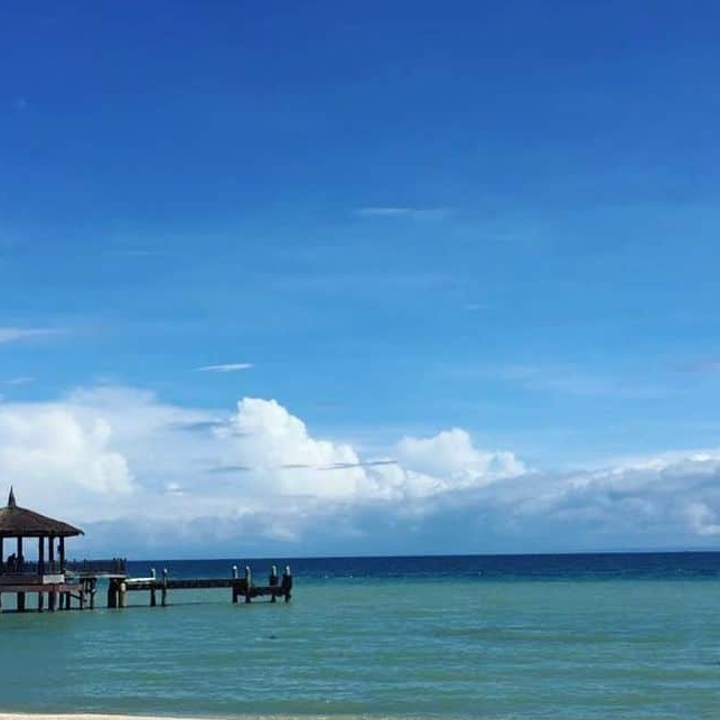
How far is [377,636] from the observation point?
38.8 meters

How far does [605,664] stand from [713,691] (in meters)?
5.32

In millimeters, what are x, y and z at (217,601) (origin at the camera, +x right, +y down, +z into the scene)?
(-8436, 14401, 65995)

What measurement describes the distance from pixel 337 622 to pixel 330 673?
66.5 feet

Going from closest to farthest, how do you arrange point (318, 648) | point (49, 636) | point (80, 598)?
point (318, 648) → point (49, 636) → point (80, 598)

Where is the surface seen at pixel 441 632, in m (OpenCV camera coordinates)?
(2.96, 9.90, 40.34)

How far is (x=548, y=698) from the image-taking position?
22.1m

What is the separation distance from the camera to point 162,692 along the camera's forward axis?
956 inches

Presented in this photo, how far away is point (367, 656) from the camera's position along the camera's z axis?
3124 cm

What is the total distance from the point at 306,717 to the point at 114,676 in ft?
29.9

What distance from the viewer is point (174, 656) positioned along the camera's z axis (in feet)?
106

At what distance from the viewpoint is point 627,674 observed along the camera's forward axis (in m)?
26.1

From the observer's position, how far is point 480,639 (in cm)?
3648

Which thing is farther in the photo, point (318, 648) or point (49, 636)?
point (49, 636)

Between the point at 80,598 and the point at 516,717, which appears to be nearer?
the point at 516,717

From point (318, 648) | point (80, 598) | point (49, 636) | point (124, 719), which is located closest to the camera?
point (124, 719)

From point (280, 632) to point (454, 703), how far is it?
2087cm

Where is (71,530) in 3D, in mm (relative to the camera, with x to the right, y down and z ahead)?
(-13026, 7720, 50319)

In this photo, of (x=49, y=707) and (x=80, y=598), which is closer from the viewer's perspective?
(x=49, y=707)

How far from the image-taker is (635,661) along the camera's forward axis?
29135 millimetres

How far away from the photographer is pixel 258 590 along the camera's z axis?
61.9 metres

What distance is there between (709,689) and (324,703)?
326 inches

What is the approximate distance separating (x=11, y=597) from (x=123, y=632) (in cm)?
3619
